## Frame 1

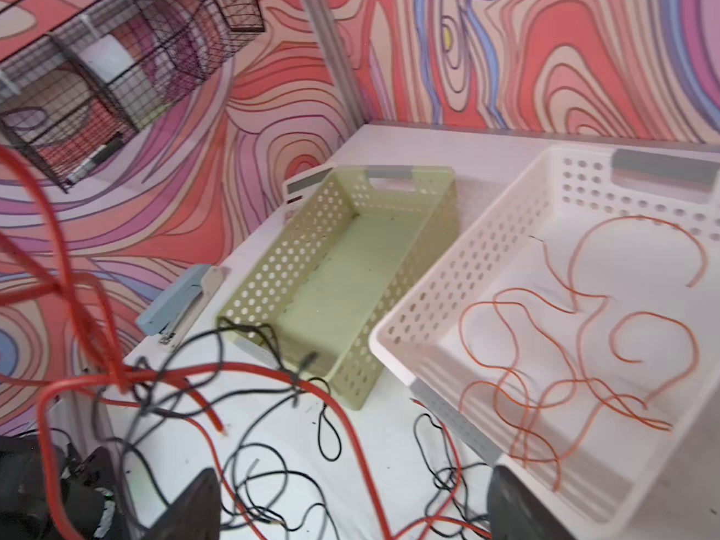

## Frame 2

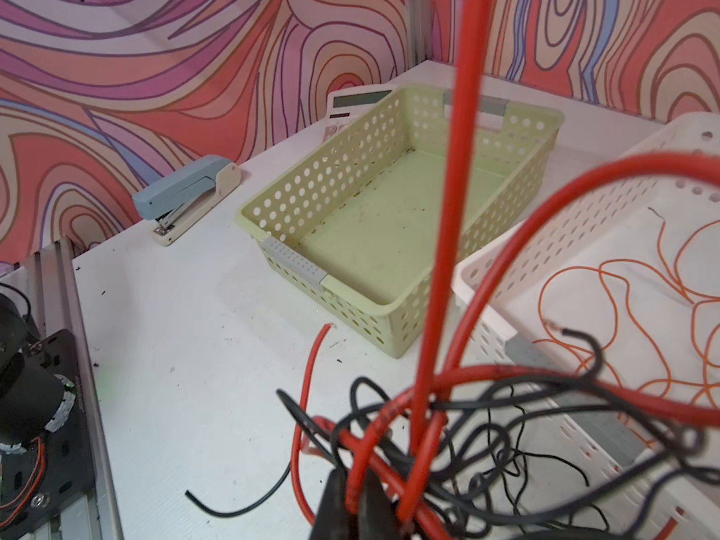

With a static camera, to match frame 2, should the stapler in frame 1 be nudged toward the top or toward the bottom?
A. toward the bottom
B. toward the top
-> B.
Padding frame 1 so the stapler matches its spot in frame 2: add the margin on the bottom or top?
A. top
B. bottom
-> B.
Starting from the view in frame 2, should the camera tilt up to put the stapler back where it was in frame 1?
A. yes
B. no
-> A.
